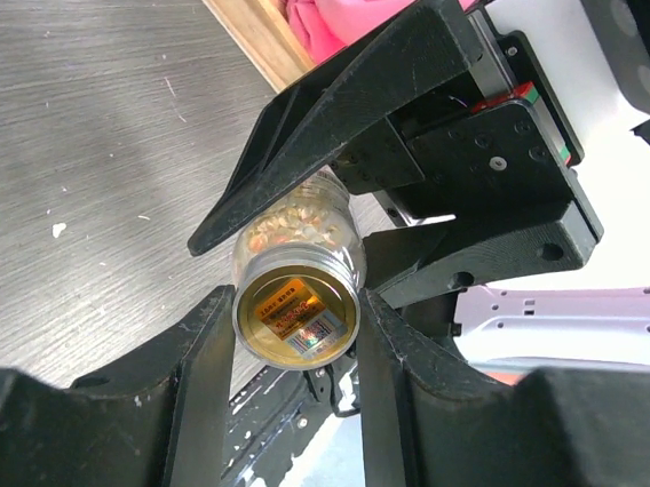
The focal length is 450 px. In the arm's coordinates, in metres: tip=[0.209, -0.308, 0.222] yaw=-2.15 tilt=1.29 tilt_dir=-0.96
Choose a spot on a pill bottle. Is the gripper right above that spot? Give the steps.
Pill bottle: at (299, 240)
Going straight down, the gripper lands at: (28, 315)
Gap right in the picture ~ -0.004 m
Gap up in the picture ~ 0.018 m
Picture right, in the arm's axes = (cos(yaw), sin(yaw)) = (cos(-2.15), sin(-2.15)) = (-0.547, -0.837)
Picture up, in the arm's axes = (-sin(yaw), cos(yaw)) = (0.837, -0.547)
Move = gap right * picture right + gap up * picture up = -0.004 * (-0.547, -0.837) + 0.018 * (0.837, -0.547) = (0.017, -0.006) m
Goal = tip + move = (0.209, -0.308) + (0.017, -0.006) = (0.226, -0.314) m
Length of the move = sqrt(0.017**2 + (-0.006)**2) = 0.018 m
Lined up (within 0.02 m)? 0.018 < 0.02, so yes
